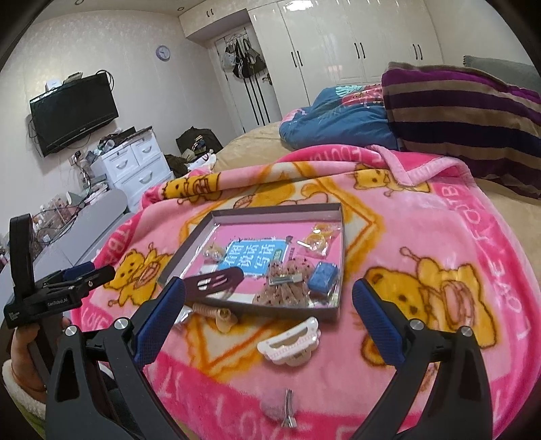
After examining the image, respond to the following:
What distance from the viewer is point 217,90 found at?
2.78 metres

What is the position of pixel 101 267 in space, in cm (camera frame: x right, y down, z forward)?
(-18.7, 4.9, 17.0)

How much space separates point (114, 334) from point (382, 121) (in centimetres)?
69.5

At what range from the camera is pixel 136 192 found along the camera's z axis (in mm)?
1295

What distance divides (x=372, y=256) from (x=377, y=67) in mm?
2624

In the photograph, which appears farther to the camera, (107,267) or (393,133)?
(393,133)

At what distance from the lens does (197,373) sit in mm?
212

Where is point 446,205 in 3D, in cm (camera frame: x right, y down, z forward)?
(37.0, -3.7, 31.6)

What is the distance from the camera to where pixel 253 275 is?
1.107 ft

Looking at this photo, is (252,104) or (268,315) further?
(252,104)

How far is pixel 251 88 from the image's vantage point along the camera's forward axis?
2.78 metres

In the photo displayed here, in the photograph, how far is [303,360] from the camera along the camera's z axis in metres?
0.20

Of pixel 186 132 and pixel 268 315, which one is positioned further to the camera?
pixel 186 132

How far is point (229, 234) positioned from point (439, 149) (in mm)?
589

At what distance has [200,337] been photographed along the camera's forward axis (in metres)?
0.26

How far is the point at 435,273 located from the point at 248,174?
0.51 m

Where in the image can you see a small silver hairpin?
[288,407]

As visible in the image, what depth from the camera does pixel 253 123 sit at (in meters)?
3.20
